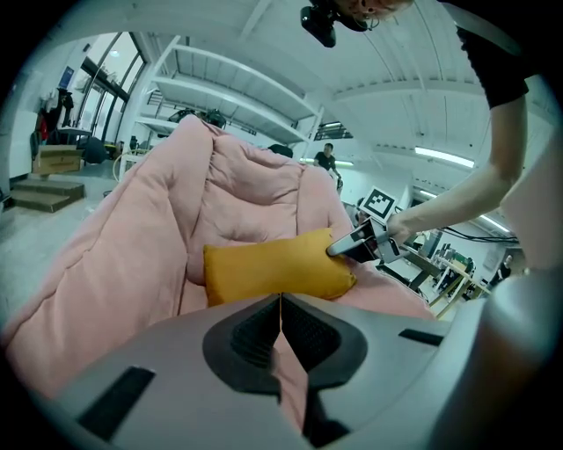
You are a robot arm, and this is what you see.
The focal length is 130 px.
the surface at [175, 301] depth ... 16.5 cm
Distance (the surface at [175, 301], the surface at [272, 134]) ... 214.8 cm
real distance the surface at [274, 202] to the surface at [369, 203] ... 32.5 cm
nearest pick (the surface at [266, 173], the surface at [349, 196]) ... the surface at [266, 173]
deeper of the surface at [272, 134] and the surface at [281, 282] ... the surface at [272, 134]
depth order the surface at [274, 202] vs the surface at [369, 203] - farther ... the surface at [274, 202]
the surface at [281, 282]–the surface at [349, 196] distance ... 507.4 cm
